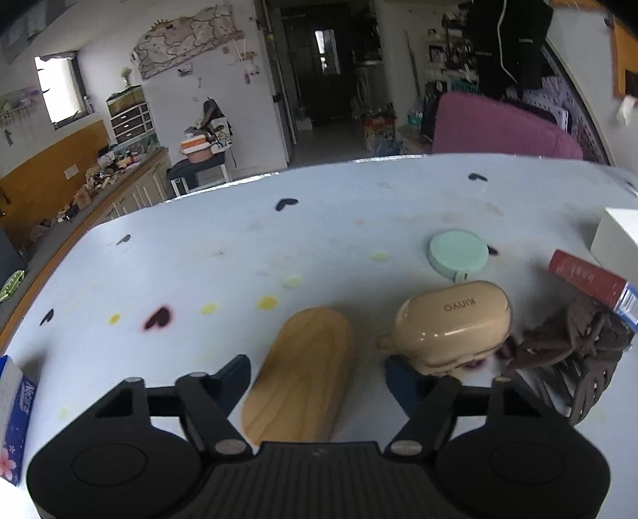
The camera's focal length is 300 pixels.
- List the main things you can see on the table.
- On the table are a wooden oval piece, a shiny tan case, a round mint-green item, a brown claw hair clip, a dark red box, a white box and a blue and white box.
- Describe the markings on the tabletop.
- The pale tabletop is scattered with small dark heart-like marks and yellow spots.
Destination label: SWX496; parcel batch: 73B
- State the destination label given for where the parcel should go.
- The destination label is SWX496.
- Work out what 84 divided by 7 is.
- 84 divided by 7 is 12.
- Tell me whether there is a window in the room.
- Yes, there is.
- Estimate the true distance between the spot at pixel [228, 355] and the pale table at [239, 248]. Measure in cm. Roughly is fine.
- 13 centimeters
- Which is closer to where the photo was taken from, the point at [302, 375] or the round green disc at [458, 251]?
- the point at [302, 375]
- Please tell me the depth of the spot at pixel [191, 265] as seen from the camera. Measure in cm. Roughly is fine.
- 28 centimeters
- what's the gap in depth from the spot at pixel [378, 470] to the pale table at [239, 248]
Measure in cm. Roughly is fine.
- 23 centimeters
